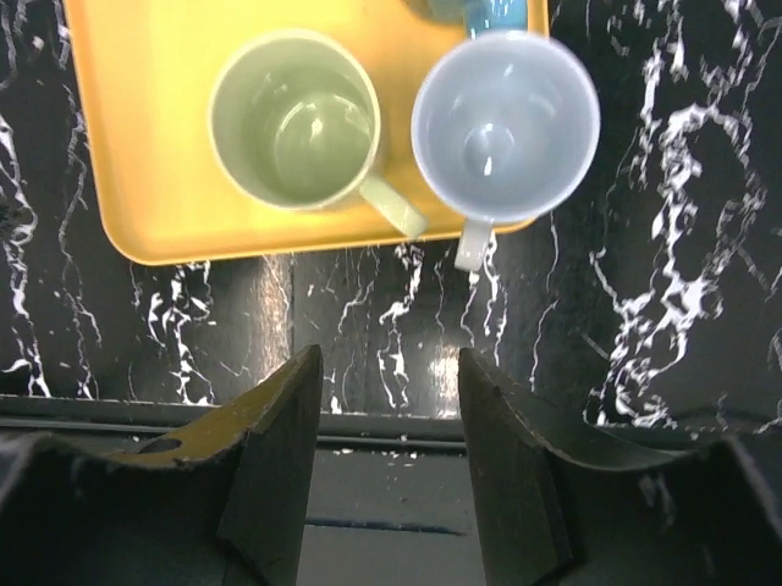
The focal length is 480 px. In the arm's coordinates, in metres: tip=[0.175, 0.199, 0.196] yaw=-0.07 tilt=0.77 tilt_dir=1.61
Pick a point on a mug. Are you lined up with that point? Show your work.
Mug: pixel (506, 121)
Spot straight below the gripper: (423, 297)
Offset right in the image: about 0.052 m
Offset up in the image: about 0.108 m
Image right, in the arm's axes = (cos(yaw), sin(yaw)) = (cos(-0.07), sin(-0.07)) = (0.998, -0.070)
Image up, in the arm's axes = (-sin(yaw), cos(yaw)) = (0.070, 0.998)
Move = offset right * image right + offset up * image up = 0.052 * (0.998, -0.070) + 0.108 * (0.070, 0.998) = (0.059, 0.104) m
New position = tip + move = (0.175, 0.199) + (0.059, 0.104) = (0.234, 0.303) m
Length of the move = sqrt(0.059^2 + 0.104^2) = 0.120 m
Lined up (within 0.02 m)? 0.120 >= 0.02, so no
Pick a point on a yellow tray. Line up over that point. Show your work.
Yellow tray: pixel (150, 57)
Spot straight below the gripper: (423, 297)
Offset right in the image: about -0.183 m
Offset up in the image: about 0.166 m
Image right, in the arm's axes = (cos(yaw), sin(yaw)) = (cos(-0.07), sin(-0.07)) = (0.998, -0.070)
Image up, in the arm's axes = (-sin(yaw), cos(yaw)) = (0.070, 0.998)
Move = offset right * image right + offset up * image up = -0.183 * (0.998, -0.070) + 0.166 * (0.070, 0.998) = (-0.171, 0.178) m
New position = tip + move = (0.175, 0.199) + (-0.171, 0.178) = (0.004, 0.377) m
Length of the move = sqrt((-0.171)^2 + 0.178^2) = 0.247 m
Lined up before moving (within 0.02 m)? 0.247 >= 0.02, so no
